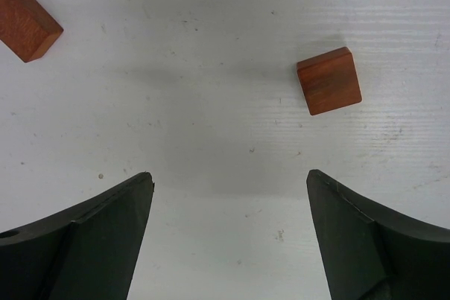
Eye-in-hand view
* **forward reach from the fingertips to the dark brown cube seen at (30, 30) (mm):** 78
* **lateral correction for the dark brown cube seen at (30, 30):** left
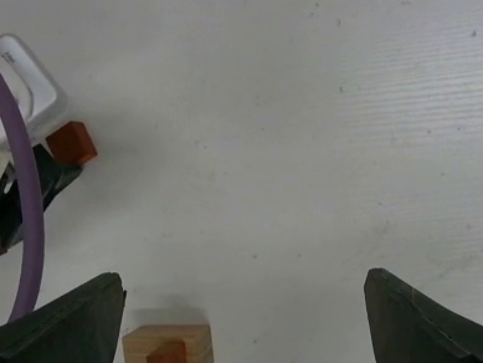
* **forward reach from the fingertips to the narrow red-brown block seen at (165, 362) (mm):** 52
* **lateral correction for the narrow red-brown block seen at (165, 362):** left
